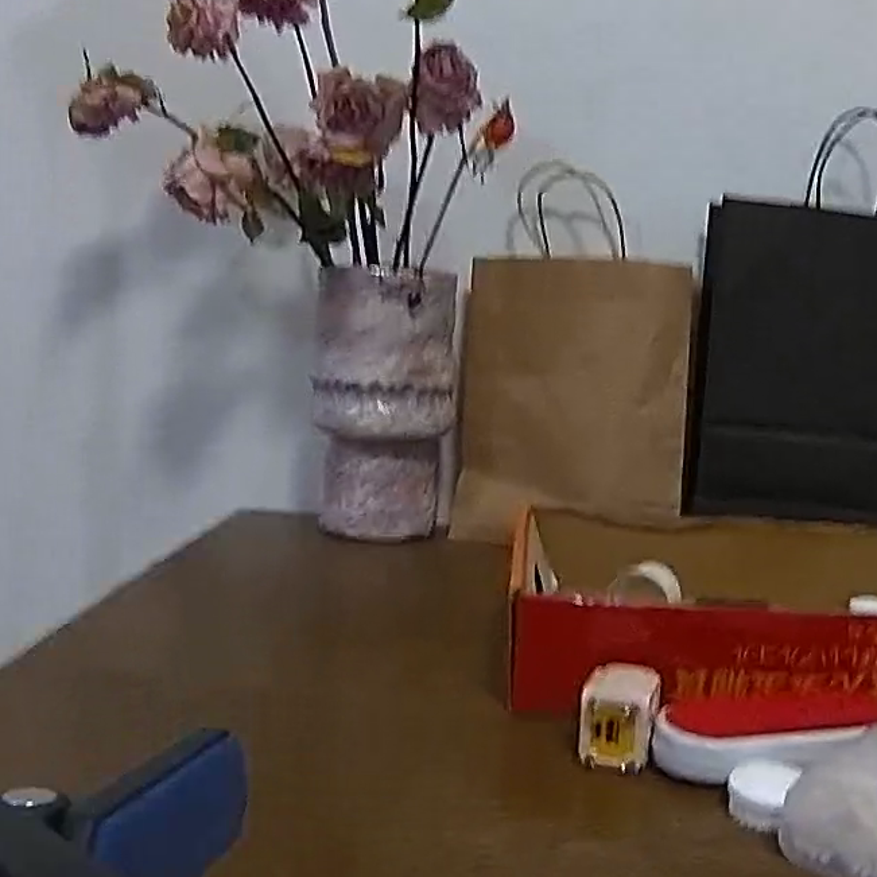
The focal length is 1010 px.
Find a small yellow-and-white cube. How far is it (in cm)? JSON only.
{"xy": [619, 718], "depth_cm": 48.3}
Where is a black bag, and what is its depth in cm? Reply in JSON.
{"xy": [845, 365], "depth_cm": 85.6}
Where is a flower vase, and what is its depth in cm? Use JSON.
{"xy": [387, 419], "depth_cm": 86.8}
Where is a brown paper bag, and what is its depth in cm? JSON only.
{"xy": [582, 385], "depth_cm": 91.3}
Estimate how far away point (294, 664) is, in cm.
59.0
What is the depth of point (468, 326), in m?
0.944
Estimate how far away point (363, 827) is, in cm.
41.4
